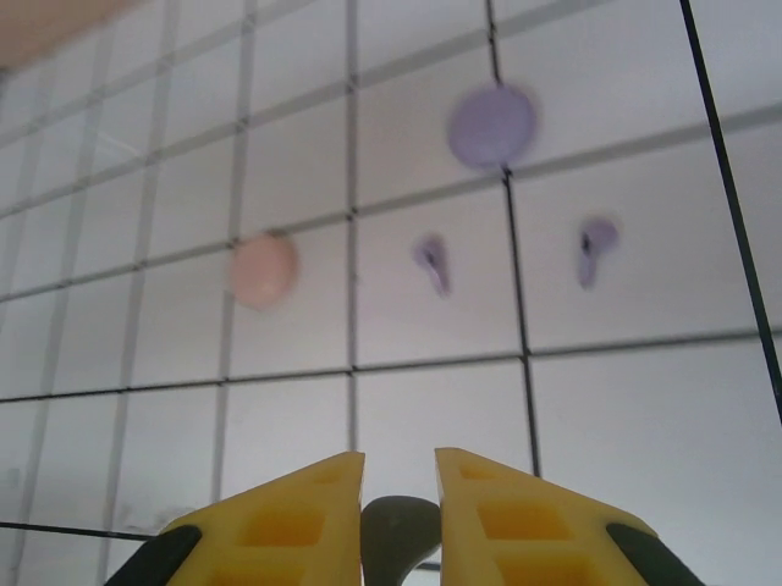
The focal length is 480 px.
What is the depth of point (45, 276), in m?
0.451
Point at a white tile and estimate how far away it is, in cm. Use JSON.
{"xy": [408, 322], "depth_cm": 27.4}
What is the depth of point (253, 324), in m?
0.325
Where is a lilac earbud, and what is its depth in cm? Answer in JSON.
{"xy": [430, 255], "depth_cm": 26.9}
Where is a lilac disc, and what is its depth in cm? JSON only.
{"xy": [493, 125], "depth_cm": 26.0}
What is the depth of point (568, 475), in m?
0.220
